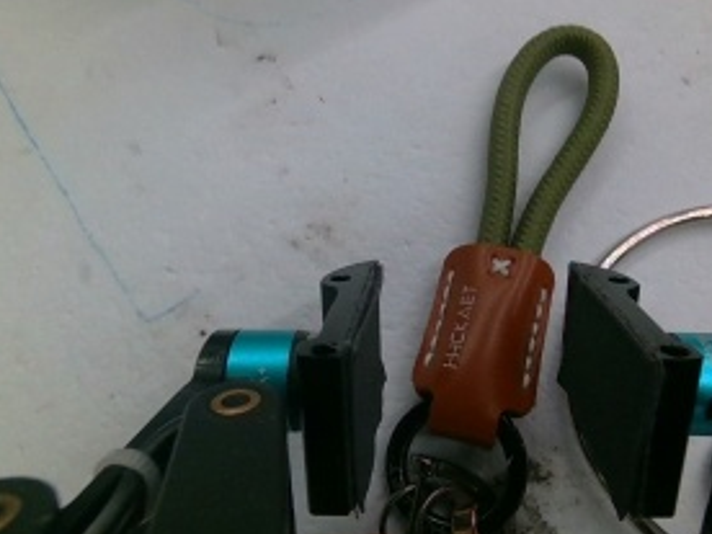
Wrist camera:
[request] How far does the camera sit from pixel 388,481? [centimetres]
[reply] I'd estimate 10.8 centimetres.
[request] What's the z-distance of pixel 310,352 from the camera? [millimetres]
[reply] I'd estimate 73 millimetres.
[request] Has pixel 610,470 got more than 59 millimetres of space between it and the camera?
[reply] yes
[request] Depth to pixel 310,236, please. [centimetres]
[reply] I'd say 13.4 centimetres.
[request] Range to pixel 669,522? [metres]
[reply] Roughly 0.102 metres from the viewpoint.
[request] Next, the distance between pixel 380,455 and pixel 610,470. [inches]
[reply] That's roughly 1.9 inches.
